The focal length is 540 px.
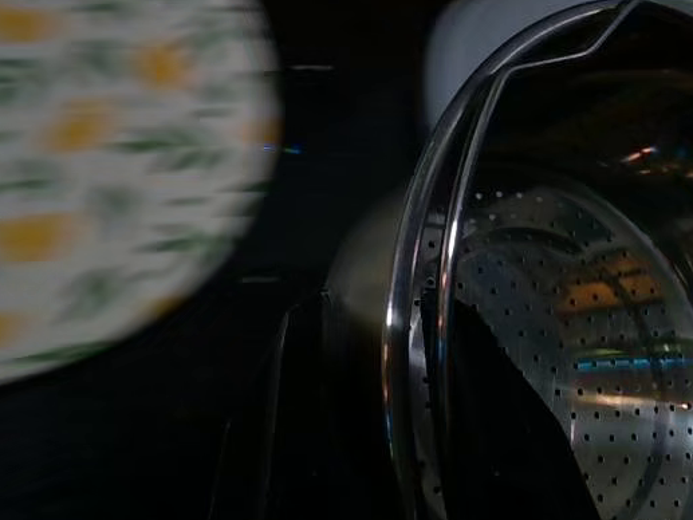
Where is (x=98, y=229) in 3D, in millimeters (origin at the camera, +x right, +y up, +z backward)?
(-89, 11, -191)

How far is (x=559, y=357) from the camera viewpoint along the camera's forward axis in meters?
0.177

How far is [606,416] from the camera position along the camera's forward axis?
18.0cm

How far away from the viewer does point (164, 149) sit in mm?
209

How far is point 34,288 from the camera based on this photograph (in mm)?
176

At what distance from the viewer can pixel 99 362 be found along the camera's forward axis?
181mm

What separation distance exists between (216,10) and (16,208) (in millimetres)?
119

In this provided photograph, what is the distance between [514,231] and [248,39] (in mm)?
145

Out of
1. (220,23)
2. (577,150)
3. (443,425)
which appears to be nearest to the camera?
(443,425)

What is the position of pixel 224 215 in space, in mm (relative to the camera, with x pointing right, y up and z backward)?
(-48, 18, -213)

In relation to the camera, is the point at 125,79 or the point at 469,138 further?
the point at 125,79

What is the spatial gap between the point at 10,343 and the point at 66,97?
9.2 cm

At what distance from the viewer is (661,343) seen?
189 mm

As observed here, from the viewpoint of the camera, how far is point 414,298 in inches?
3.23

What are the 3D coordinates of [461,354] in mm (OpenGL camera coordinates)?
(17, -14, -81)

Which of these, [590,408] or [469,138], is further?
[590,408]

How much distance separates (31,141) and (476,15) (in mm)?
211

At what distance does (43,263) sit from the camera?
180 millimetres

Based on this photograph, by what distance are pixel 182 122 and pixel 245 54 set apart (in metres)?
0.045

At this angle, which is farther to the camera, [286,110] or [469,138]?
[286,110]

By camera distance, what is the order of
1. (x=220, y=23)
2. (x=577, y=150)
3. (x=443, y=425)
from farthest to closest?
(x=220, y=23)
(x=577, y=150)
(x=443, y=425)

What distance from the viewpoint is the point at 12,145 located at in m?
0.185

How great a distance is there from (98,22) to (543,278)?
0.194 meters
